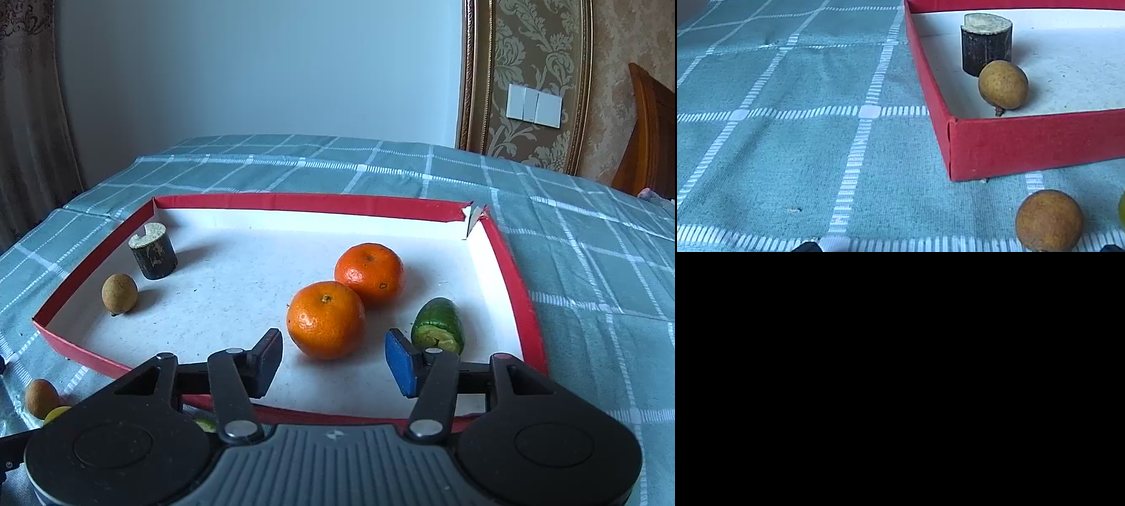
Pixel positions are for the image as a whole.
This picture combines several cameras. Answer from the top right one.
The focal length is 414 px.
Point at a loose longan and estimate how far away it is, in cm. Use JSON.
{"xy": [1050, 222], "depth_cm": 14.8}
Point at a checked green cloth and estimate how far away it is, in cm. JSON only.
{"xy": [752, 130], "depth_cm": 22.6}
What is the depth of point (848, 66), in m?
0.297
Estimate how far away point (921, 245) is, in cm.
16.2
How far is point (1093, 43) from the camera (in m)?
0.327
